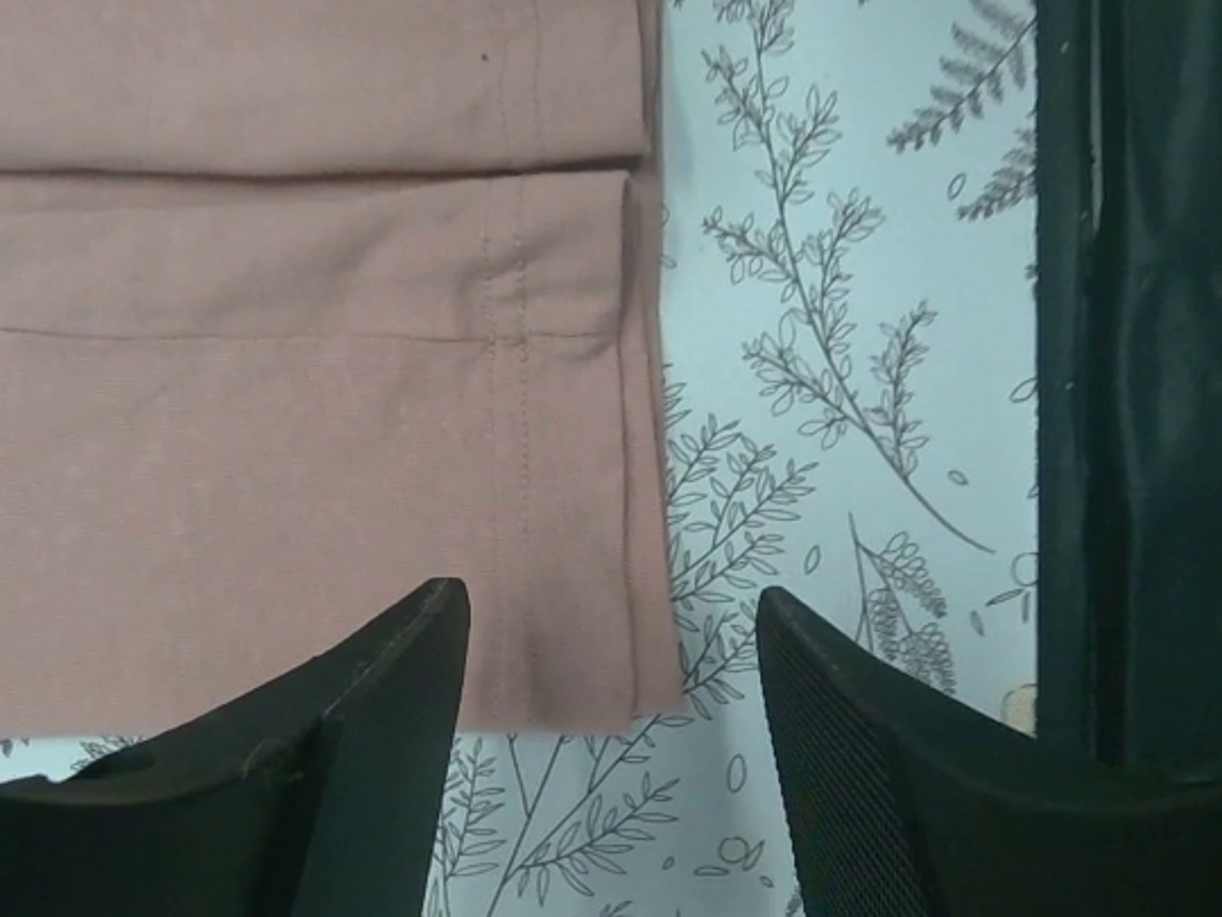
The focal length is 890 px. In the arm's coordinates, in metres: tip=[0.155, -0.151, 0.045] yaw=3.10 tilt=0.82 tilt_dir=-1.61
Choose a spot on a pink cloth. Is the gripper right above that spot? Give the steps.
Pink cloth: at (286, 225)
Going straight down, the gripper lands at: (608, 574)
Offset right in the image ≈ -0.066 m
Offset up in the image ≈ 0.070 m
Image right, in the arm's axes = (cos(yaw), sin(yaw)) = (cos(3.10), sin(3.10)) = (-0.999, 0.042)
Image up, in the arm's axes = (-sin(yaw), cos(yaw)) = (-0.042, -0.999)
Move = offset right × image right + offset up × image up = -0.066 × (-0.999, 0.042) + 0.070 × (-0.042, -0.999) = (0.063, -0.073) m
Target = tip + move = (0.155, -0.151) + (0.063, -0.073) = (0.218, -0.224) m
Distance to move = √(0.063² + (-0.073)²) = 0.096 m
Lined up (within 0.02 m)? 0.096 ≥ 0.02, so no
